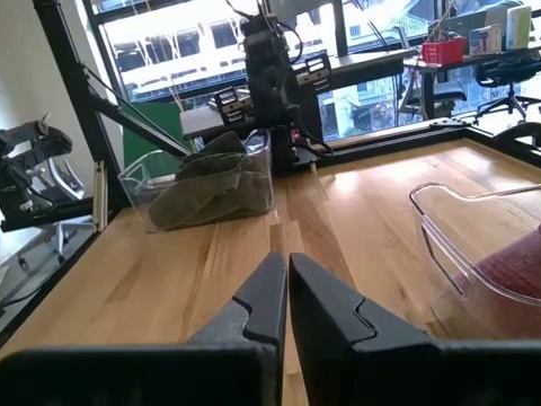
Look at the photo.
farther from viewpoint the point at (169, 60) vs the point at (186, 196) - The point at (169, 60).
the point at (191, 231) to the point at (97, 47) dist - 361 cm.
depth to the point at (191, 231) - 60 cm.
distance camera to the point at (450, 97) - 307 cm.
